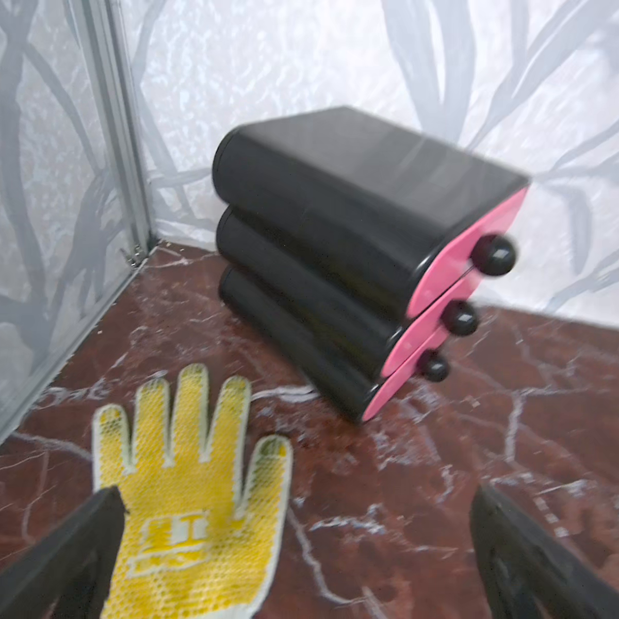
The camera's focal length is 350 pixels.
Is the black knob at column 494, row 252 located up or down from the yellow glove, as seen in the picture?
Up

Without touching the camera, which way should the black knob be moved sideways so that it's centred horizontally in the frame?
Left

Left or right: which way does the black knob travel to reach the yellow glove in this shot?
Left

